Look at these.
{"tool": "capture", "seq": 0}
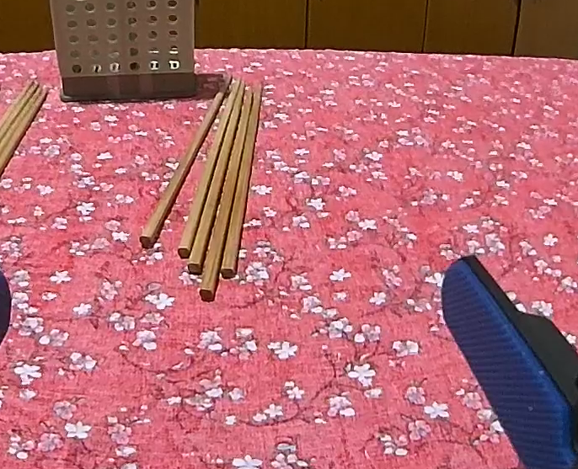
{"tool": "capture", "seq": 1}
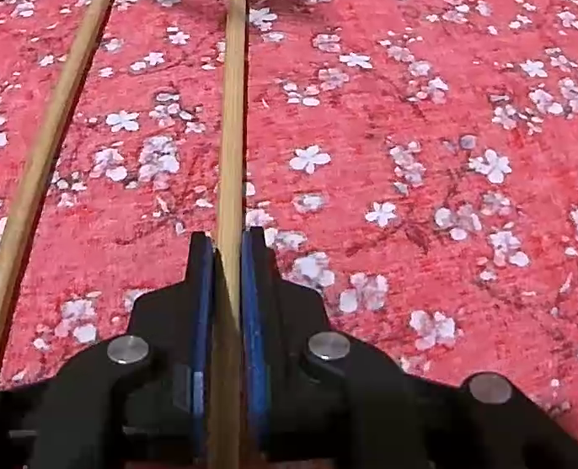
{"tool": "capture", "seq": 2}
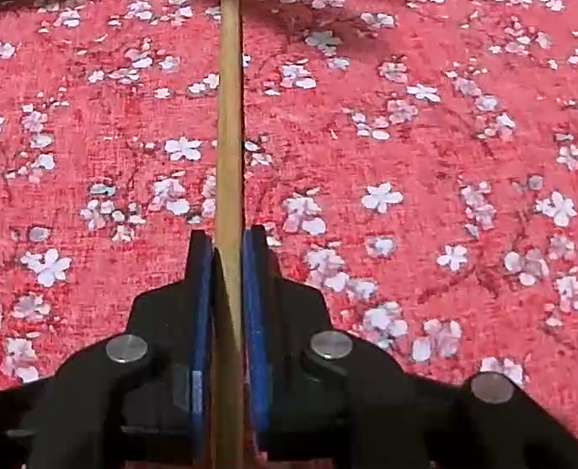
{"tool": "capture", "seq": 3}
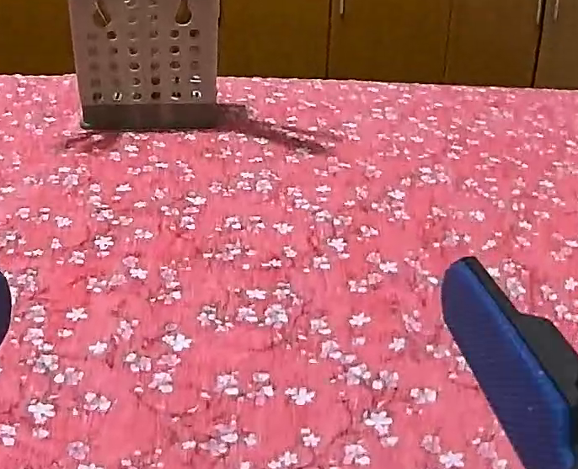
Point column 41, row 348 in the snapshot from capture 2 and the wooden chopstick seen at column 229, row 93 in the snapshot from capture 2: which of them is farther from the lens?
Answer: the wooden chopstick seen at column 229, row 93 in the snapshot from capture 2
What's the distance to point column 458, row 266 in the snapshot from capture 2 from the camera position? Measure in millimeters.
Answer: around 134 mm
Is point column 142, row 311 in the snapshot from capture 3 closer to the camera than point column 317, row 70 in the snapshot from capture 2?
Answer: nope
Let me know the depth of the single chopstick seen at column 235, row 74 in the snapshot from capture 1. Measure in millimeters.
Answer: around 163 mm
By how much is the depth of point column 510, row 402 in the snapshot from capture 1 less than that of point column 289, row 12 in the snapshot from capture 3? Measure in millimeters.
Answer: 1409 mm
